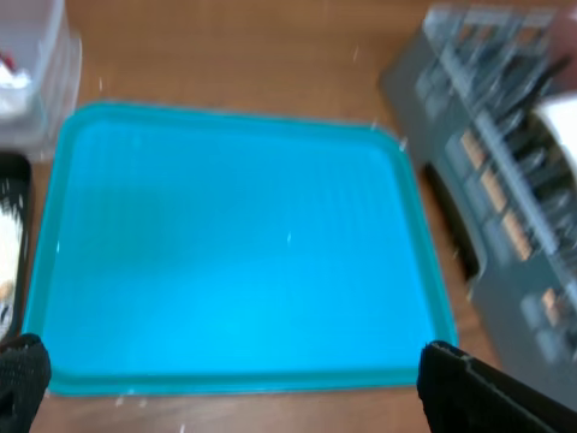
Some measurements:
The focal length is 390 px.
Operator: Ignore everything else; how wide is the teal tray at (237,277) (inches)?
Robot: The width across the teal tray at (237,277) works out to 16.1 inches.
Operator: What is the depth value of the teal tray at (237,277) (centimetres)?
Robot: Relative to the camera, the teal tray at (237,277) sits at a depth of 39.2 centimetres.
